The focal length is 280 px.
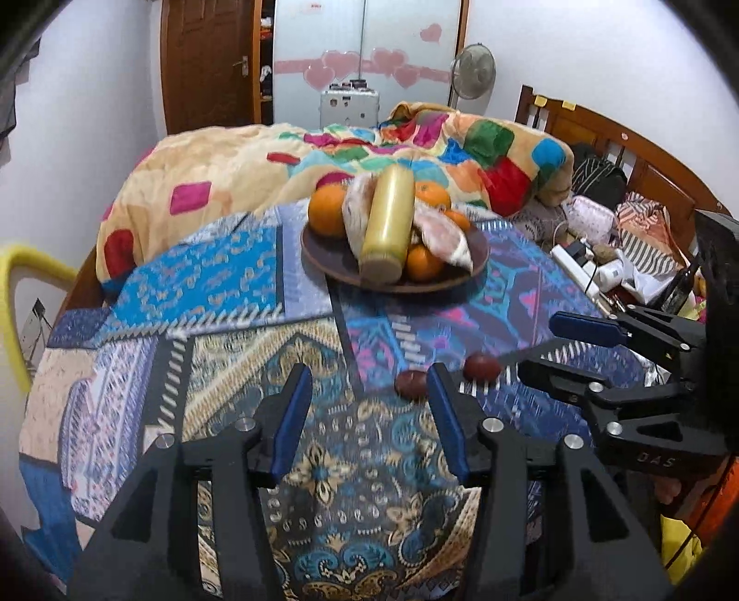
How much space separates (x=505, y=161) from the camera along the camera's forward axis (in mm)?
608

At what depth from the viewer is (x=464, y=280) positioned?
227mm

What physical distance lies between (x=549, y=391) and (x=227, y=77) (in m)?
2.780

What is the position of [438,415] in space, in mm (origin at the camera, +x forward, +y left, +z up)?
(96, -25, -43)

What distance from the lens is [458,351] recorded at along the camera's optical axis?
201mm

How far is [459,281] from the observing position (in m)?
0.226

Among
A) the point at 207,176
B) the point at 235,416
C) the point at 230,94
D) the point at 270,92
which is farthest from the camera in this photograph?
the point at 230,94

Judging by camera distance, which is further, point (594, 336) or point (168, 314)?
point (168, 314)

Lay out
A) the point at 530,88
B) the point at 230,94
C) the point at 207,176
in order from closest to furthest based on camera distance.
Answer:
the point at 207,176
the point at 530,88
the point at 230,94

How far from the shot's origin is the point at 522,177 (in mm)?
573

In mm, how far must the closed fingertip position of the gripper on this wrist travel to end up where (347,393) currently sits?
54

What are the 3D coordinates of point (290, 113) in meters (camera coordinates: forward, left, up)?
(1.626, 0.559, 1.293)

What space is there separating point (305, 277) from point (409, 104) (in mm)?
1061

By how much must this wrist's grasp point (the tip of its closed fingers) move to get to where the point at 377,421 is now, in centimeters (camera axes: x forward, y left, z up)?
(3.0, -0.4, -4.0)

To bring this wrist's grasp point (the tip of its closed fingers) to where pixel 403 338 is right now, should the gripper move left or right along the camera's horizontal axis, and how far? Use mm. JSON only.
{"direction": "right", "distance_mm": 25}

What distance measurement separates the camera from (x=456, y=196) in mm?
574

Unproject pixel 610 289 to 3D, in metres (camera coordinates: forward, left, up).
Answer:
(0.576, -0.662, 0.024)

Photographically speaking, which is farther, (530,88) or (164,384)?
(530,88)

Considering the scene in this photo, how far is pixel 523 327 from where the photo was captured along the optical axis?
22.4 cm

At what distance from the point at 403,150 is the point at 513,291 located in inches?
21.41

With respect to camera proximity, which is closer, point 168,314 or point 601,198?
point 168,314

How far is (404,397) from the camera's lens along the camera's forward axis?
17.3cm

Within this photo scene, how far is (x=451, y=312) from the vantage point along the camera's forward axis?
0.232 m

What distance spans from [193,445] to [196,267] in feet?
0.822

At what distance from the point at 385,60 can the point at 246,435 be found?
226.8cm

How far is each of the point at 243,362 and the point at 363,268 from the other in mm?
114

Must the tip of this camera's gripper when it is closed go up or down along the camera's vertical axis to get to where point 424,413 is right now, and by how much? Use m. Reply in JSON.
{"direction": "down", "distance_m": 0.037}
